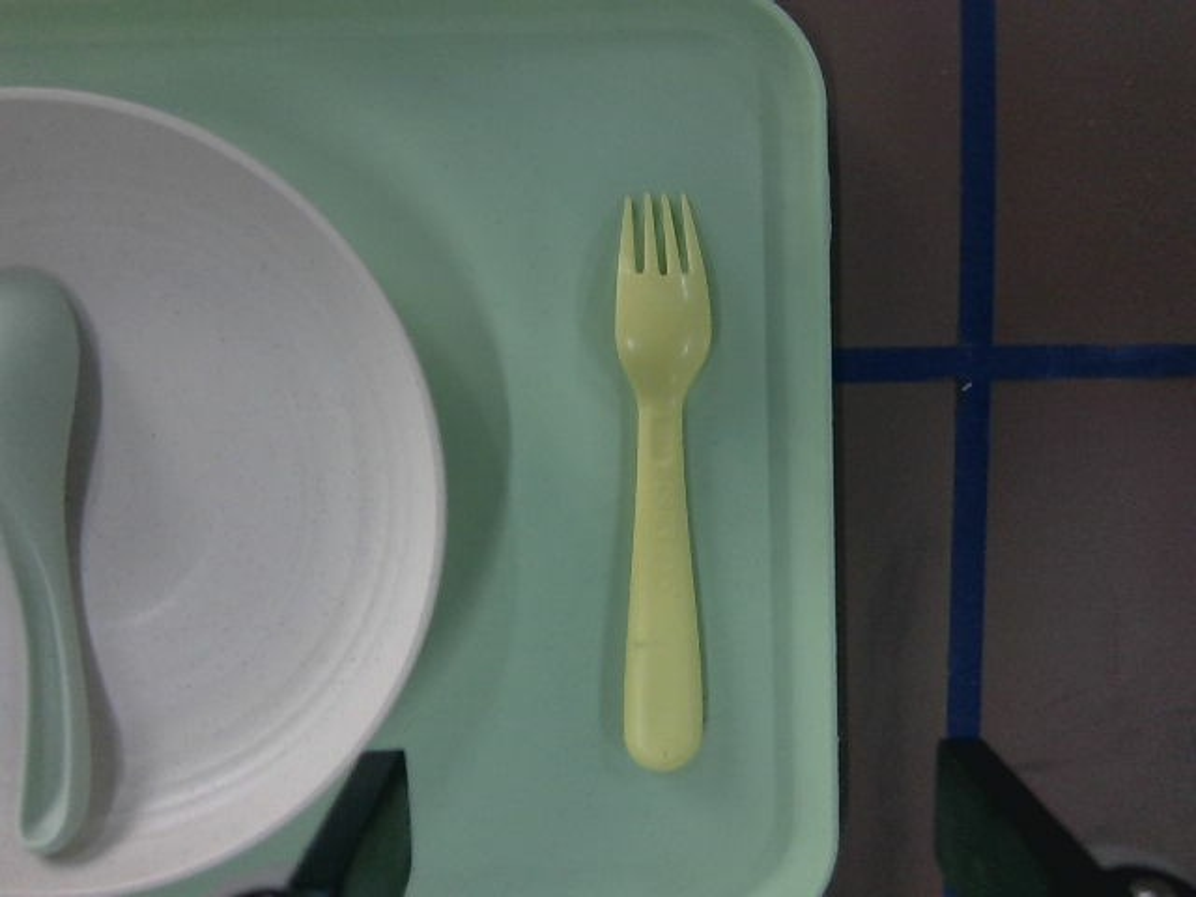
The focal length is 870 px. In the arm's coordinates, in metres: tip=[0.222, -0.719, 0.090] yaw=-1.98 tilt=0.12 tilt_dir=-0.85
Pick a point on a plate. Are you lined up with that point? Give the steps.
Plate: pixel (255, 484)
Going straight down, the gripper lands at: (636, 669)
Offset right in the picture ≈ -0.099 m
Offset up in the picture ≈ 0.052 m
Picture right, in the arm's axes = (cos(yaw), sin(yaw)) = (cos(-1.98), sin(-1.98)) = (-0.398, -0.917)
Picture up, in the arm's axes = (-sin(yaw), cos(yaw)) = (0.917, -0.398)
Move = offset right × picture right + offset up × picture up = -0.099 × (-0.398, -0.917) + 0.052 × (0.917, -0.398) = (0.087, 0.070) m
New position = tip + move = (0.222, -0.719) + (0.087, 0.070) = (0.309, -0.649) m
Distance to move = √(0.087² + 0.070²) = 0.112 m
Lined up (within 0.02 m)? 0.112 ≥ 0.02, so no
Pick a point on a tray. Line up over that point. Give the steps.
Tray: pixel (471, 139)
Going straight down, the gripper lands at: (636, 669)
Offset right in the picture ≈ -0.040 m
Offset up in the picture ≈ 0.141 m
Picture right, in the arm's axes = (cos(yaw), sin(yaw)) = (cos(-1.98), sin(-1.98)) = (-0.398, -0.917)
Picture up, in the arm's axes = (-sin(yaw), cos(yaw)) = (0.917, -0.398)
Move = offset right × picture right + offset up × picture up = -0.040 × (-0.398, -0.917) + 0.141 × (0.917, -0.398) = (0.145, -0.019) m
New position = tip + move = (0.222, -0.719) + (0.145, -0.019) = (0.367, -0.738) m
Distance to move = √(0.145² + (-0.019)²) = 0.146 m
Lined up before moving (within 0.02 m)? 0.146 ≥ 0.02, so no
